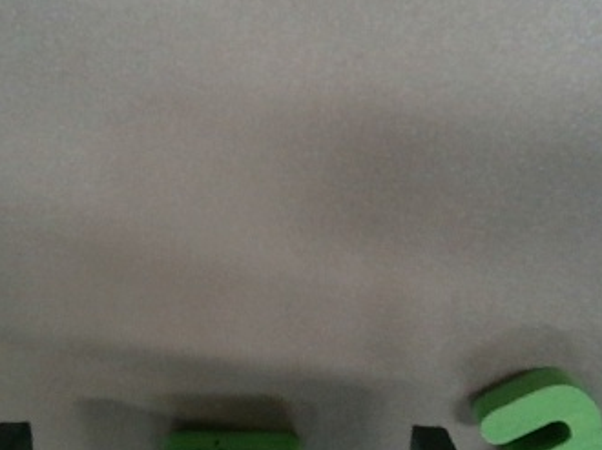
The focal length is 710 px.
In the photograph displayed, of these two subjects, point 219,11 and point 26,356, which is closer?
point 219,11

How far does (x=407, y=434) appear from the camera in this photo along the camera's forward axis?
16.6 centimetres

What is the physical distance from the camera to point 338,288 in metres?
0.156

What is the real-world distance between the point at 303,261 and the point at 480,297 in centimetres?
3.9

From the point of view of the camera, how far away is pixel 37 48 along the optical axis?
0.141 metres

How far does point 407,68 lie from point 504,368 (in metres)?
0.070

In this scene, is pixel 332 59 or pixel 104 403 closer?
pixel 332 59

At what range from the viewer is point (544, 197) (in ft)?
0.490

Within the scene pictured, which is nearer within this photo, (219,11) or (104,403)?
(219,11)

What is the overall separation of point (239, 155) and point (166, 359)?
0.166 feet

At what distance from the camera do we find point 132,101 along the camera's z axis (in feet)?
0.473

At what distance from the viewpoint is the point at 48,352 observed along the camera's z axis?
0.161m

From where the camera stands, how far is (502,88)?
0.143m

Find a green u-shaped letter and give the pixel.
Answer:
(544, 429)

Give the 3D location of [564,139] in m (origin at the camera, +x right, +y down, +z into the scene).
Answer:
(0.054, -0.018, 0.146)

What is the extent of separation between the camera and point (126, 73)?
5.62 inches

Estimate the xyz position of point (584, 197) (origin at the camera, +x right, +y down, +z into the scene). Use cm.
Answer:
(5.9, -0.6, 14.9)

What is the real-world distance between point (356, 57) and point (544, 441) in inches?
3.71
